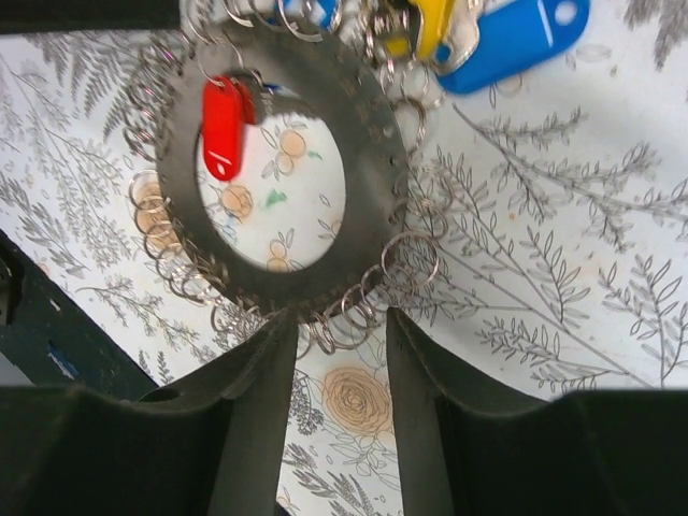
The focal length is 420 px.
<question>To have a horizontal scan of the image reach the red key near (x=223, y=101) only after the blue tag near (x=524, y=32), should it begin at the left or right edge?
A: right B: left</question>
<answer>A</answer>
<question>In a horizontally flipped copy of this image, which side of the red key near (x=223, y=101) would the blue tag near (x=524, y=32) be on, right or left?
A: right B: left</question>
<answer>B</answer>
